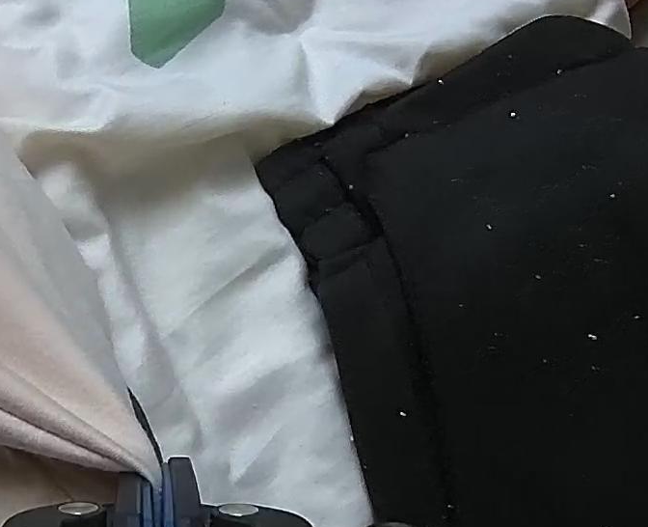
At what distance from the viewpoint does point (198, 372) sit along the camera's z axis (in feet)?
0.811

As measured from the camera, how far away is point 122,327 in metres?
0.234

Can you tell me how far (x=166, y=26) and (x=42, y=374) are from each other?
0.572ft

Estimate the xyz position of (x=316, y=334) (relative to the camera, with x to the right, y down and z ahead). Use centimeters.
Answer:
(-0.2, 2.6, 26.6)

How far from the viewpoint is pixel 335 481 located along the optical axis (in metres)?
0.254

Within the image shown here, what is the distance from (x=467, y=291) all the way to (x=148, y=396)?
0.120 m

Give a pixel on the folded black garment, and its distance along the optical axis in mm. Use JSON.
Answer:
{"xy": [553, 271], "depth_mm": 278}

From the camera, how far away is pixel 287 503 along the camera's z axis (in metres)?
0.246

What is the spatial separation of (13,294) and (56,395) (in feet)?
0.086

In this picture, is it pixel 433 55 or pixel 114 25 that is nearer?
pixel 114 25

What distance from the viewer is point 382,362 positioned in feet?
0.832

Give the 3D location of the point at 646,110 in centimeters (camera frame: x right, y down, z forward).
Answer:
(16.4, -7.5, 32.8)

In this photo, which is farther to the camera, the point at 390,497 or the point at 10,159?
the point at 390,497

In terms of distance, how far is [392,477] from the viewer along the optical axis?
253 mm

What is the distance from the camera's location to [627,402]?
0.283 m

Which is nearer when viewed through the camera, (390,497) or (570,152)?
(390,497)

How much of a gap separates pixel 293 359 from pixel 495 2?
206 mm

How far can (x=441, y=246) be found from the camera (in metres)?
0.262
